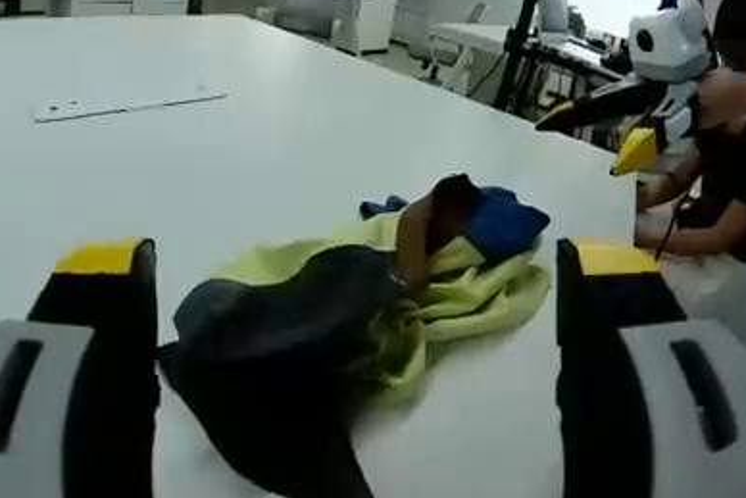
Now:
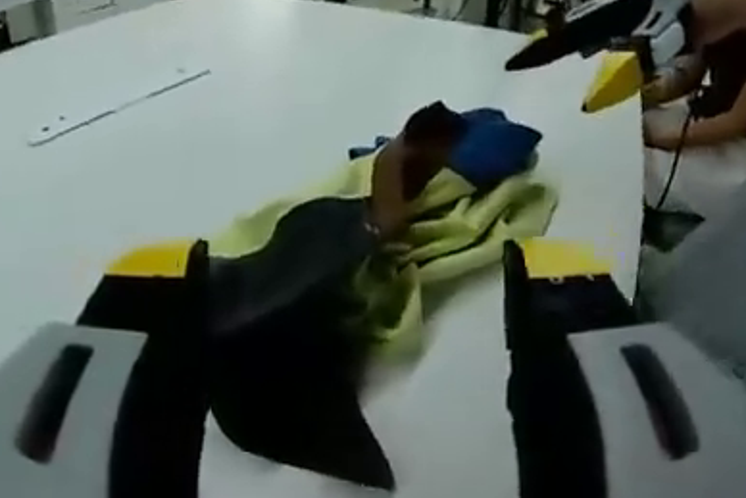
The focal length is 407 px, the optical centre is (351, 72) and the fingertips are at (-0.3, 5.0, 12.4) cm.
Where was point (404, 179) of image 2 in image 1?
[426, 240]
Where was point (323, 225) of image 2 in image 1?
[354, 271]
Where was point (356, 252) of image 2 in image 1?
[377, 301]
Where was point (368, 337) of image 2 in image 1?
[370, 381]
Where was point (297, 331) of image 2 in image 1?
[315, 366]
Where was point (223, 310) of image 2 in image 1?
[239, 334]
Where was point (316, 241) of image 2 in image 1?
[346, 284]
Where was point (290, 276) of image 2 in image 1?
[316, 313]
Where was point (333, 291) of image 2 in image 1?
[352, 333]
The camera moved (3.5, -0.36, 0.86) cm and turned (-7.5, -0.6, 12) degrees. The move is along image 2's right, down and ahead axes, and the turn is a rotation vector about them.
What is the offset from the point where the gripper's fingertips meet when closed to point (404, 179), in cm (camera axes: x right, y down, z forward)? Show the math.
In image 1: (426, 240)
Lens distortion: too large to triangulate
Estimated depth ≈ 24.9 cm
Right of the camera ≈ 3.3 cm
Down from the camera ≈ 6.8 cm
From the fingertips = (right, down, depth) - fingertips = (3.3, 6.8, 24.9) - (-0.3, 5.0, 12.4) = (3.6, 1.8, 12.5) cm
Between the fingers? no
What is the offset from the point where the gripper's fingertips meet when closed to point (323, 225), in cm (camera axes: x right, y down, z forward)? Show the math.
In image 1: (354, 271)
Lens distortion: large, but it has little effect on this depth
Without the rotation = (354, 271) rotated by (7.5, 0.6, -12) degrees = (392, 204)
Disparity in x = 392 - 323 = 69 px
Pixels from centre = 392 - 351 = 41 px
Depth = (focal length * move right - pixels from centre * move ahead) / disparity = (407 * 3.5 - 41 * 0.86) / 69 = (1424.5 - 35.26) / 69 = 1389.24 / 69 = 20.1 cm
Right of the camera ≈ -1.5 cm
Down from the camera ≈ 7.9 cm
From the fingertips = (right, down, depth) - fingertips = (-1.5, 7.9, 20.1) - (-0.3, 5.0, 12.4) = (-1.2, 2.9, 7.7) cm
Between the fingers? no
